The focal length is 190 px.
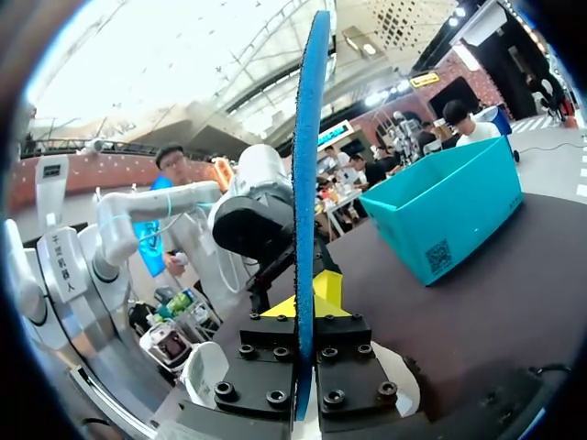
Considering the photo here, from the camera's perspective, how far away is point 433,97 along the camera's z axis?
4023mm

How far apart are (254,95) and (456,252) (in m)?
6.606

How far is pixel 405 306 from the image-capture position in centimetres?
25.3

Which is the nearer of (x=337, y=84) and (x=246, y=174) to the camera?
(x=246, y=174)

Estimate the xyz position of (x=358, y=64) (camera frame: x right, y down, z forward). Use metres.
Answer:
(1.706, -5.335, 4.573)

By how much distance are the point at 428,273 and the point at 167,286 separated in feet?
8.155

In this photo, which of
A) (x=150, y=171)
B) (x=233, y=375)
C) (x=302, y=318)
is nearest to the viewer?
(x=233, y=375)

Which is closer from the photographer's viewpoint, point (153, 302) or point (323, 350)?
point (323, 350)

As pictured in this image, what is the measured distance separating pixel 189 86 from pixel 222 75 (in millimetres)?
976

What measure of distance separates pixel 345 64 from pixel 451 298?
23.607 ft

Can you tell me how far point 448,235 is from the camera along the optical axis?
233 mm

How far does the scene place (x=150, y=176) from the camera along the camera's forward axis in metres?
2.664

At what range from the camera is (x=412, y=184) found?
0.558 m

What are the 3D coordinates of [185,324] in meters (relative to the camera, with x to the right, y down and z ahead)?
(-1.300, 1.070, 1.578)

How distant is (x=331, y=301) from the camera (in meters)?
0.151

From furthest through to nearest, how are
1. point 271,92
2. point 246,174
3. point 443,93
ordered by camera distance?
point 271,92
point 443,93
point 246,174

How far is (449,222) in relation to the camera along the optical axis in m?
0.229

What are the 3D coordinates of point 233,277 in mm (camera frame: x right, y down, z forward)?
(-389, 275, 952)

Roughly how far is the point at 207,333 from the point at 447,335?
226.2cm

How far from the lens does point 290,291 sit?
587mm

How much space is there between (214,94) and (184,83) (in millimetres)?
1147

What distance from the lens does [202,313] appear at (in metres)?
1.848
